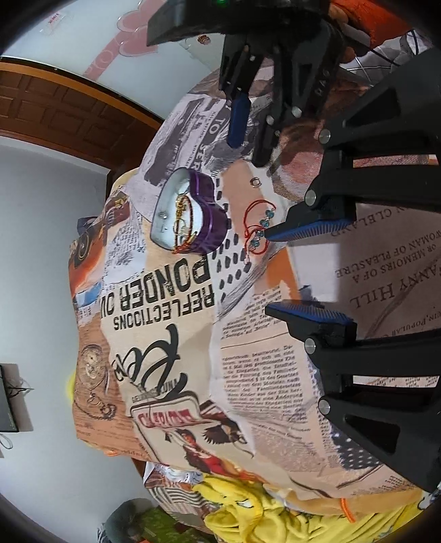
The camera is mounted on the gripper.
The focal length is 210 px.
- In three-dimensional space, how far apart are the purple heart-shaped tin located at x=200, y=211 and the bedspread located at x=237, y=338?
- 12.1 cm
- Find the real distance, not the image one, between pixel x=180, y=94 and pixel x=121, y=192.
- 98.7 cm
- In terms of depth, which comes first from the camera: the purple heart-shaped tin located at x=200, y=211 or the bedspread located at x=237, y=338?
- the bedspread
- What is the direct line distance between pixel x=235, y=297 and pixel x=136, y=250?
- 21.5 cm
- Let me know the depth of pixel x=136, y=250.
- 32.8 cm
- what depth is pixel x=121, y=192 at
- 44.5 cm
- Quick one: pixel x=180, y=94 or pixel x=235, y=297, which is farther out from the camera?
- pixel x=180, y=94
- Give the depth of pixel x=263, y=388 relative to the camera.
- 13.4 cm
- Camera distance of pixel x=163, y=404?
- 24.4 cm
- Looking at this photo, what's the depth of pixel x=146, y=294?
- 29.3 cm
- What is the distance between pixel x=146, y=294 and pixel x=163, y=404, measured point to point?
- 16.4 cm
